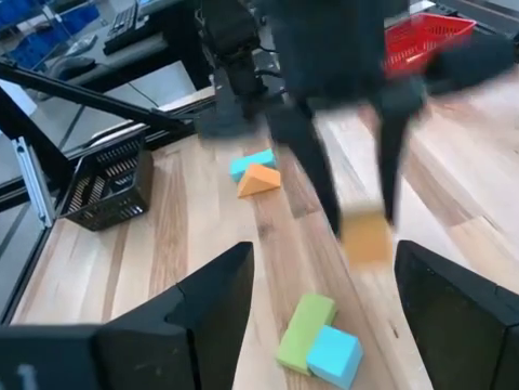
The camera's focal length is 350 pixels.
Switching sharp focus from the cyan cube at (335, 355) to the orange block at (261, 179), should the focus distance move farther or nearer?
Farther.

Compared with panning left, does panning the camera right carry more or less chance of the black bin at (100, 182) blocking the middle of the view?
Less.

